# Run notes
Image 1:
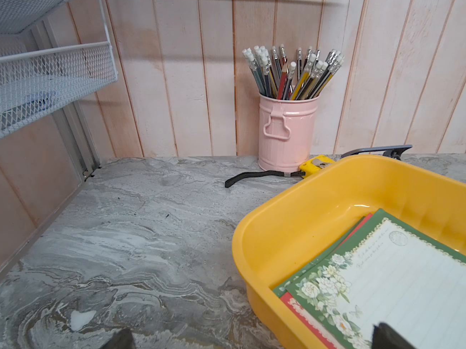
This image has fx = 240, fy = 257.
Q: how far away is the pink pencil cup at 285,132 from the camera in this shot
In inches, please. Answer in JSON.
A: {"value_in": 14.0}
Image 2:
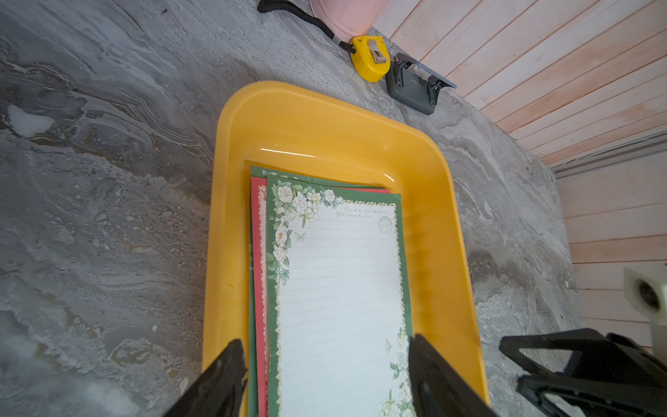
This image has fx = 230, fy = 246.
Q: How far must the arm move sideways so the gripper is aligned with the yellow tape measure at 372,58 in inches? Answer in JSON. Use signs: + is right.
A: {"right_in": 2.4}
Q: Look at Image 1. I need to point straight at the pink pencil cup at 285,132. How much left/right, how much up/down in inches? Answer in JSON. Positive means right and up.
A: {"right_in": 1.9, "up_in": 0.4}
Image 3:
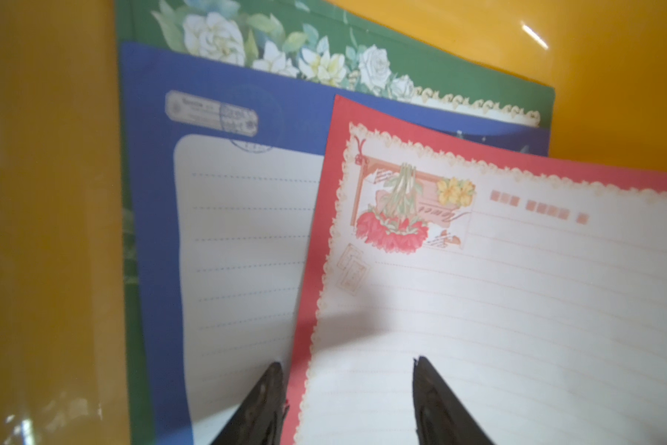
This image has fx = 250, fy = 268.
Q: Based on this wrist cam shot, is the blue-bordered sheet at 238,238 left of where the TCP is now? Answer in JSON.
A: {"value": true}
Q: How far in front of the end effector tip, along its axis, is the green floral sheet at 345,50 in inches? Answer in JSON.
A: {"value_in": 1.6}
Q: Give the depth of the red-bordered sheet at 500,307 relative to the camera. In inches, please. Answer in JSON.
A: {"value_in": 4.3}
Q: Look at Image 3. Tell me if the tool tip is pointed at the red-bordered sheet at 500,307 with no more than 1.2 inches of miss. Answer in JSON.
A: {"value": false}
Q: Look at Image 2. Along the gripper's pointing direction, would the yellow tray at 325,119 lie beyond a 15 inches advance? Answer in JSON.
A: {"value": false}
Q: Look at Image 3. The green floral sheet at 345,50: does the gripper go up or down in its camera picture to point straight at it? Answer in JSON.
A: {"value": "up"}
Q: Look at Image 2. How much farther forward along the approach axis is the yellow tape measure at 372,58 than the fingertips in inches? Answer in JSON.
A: {"value_in": 12.0}
